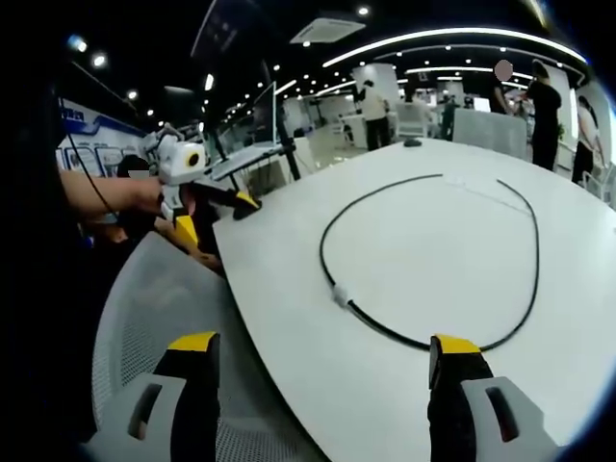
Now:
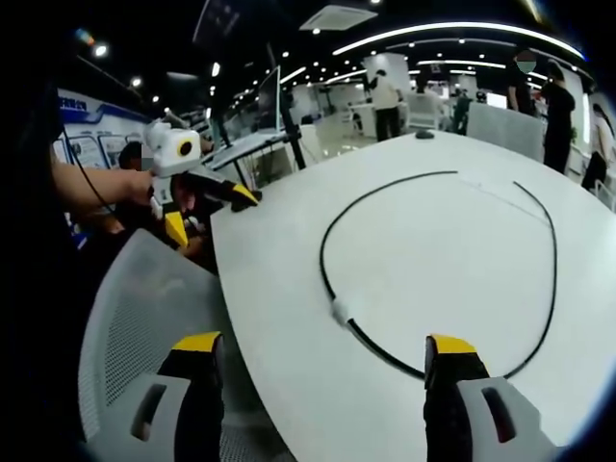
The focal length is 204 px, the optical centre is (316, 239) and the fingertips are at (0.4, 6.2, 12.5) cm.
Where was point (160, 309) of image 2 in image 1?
[173, 309]
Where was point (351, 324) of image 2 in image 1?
[352, 306]
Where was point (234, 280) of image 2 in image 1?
[242, 283]
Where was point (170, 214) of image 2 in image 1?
[181, 217]
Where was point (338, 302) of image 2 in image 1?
[338, 287]
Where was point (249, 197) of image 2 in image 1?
[252, 203]
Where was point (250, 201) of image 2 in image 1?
[253, 207]
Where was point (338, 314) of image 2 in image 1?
[339, 298]
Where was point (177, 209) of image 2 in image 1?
[187, 213]
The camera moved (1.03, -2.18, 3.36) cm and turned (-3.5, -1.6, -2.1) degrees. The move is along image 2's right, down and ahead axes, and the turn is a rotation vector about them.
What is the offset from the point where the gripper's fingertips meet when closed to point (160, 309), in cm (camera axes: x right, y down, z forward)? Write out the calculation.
In image 1: (173, 309)
Lens distortion: too large to triangulate
Estimated depth ~ 21.1 cm
Right of the camera ~ -22.0 cm
Down from the camera ~ 9.8 cm
Offset = (right, down, depth) - fingertips = (-22.0, 9.8, 21.1) - (0.4, 6.2, 12.5) = (-22.4, 3.6, 8.6) cm
Between the fingers? no
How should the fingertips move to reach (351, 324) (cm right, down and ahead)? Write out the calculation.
In image 1: (352, 306)
Lens distortion: too large to triangulate
Estimated depth ~ 21.0 cm
Right of the camera ~ 3.9 cm
Down from the camera ~ 9.5 cm
Offset = (right, down, depth) - fingertips = (3.9, 9.5, 21.0) - (0.4, 6.2, 12.5) = (3.5, 3.3, 8.5) cm
Between the fingers? no
